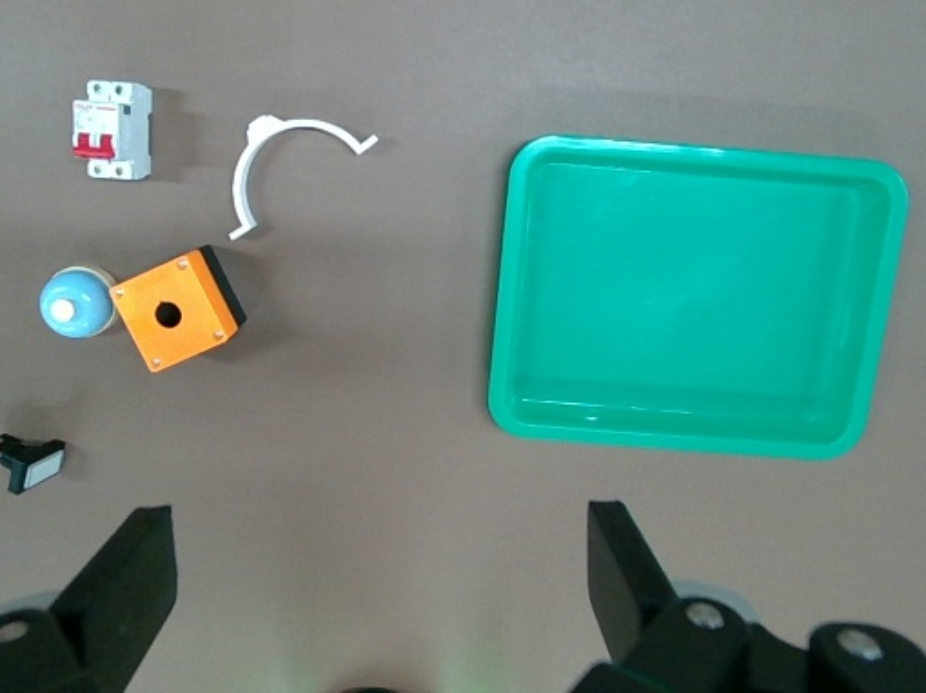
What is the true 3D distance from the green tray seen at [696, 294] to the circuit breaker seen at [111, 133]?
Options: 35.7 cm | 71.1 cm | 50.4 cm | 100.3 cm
50.4 cm

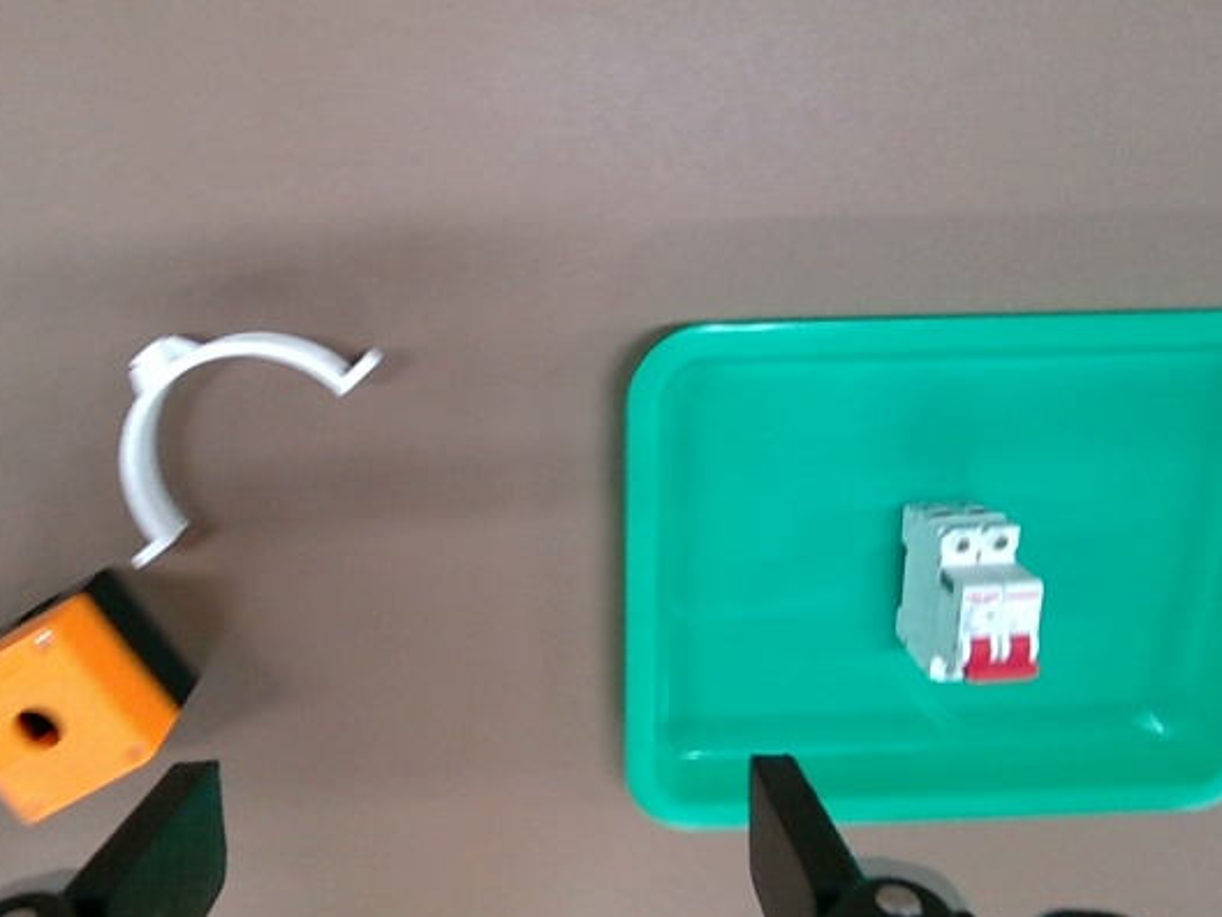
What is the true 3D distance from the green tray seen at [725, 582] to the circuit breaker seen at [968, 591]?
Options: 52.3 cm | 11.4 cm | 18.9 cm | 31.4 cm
11.4 cm

